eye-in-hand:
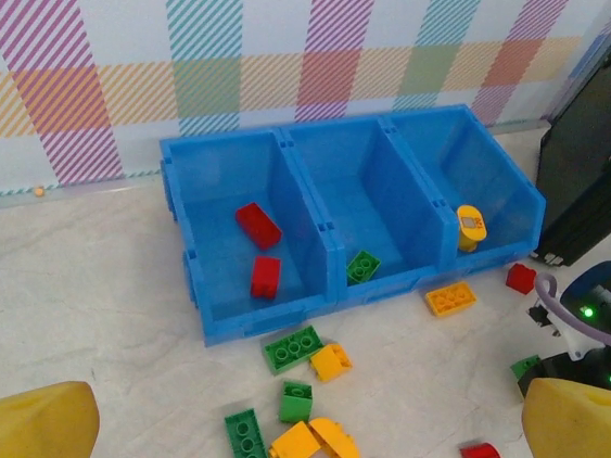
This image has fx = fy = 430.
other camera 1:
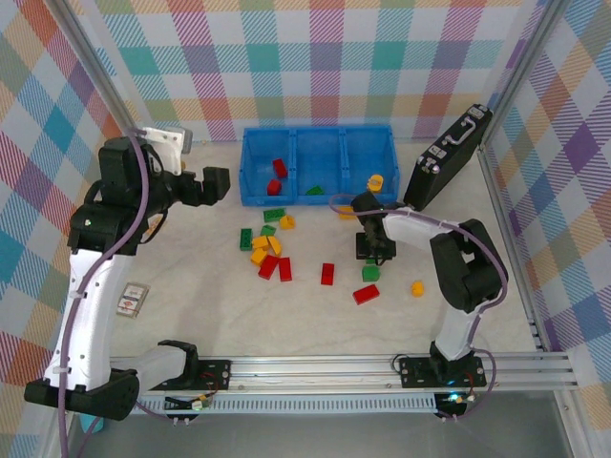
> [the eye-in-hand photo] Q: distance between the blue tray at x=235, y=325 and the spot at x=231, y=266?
around 116 mm
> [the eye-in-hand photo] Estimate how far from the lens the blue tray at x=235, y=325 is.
around 451 mm
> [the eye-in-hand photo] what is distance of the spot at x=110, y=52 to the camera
around 495 mm
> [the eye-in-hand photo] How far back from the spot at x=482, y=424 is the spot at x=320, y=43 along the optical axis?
around 103 mm
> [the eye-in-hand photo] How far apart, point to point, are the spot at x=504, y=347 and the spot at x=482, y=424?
around 111 mm
